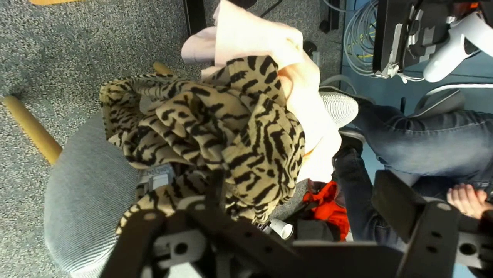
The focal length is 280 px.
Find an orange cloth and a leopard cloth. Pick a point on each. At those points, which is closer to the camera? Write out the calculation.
Orange cloth: pixel (329, 212), depth ≈ 175.7 cm
Leopard cloth: pixel (218, 124), depth ≈ 16.1 cm
Depths: 16.1 < 175.7
Answer: leopard cloth
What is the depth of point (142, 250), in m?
0.089
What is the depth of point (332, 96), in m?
0.308
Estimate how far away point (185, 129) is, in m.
0.164
